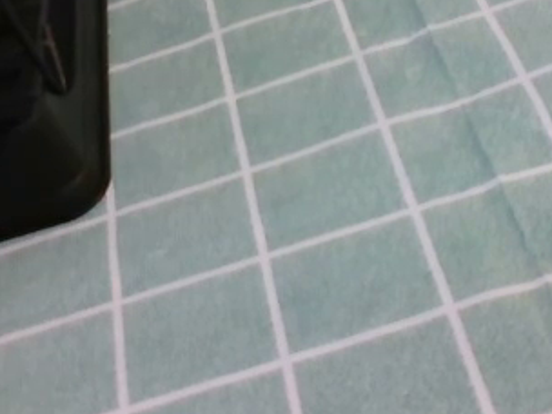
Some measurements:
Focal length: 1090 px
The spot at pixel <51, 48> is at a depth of 38.9 centimetres.
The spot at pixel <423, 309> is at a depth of 33.5 centimetres.
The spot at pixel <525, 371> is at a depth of 31.3 centimetres.
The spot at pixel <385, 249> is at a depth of 35.3 centimetres.
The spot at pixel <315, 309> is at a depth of 34.4 centimetres.
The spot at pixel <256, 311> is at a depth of 34.9 centimetres.
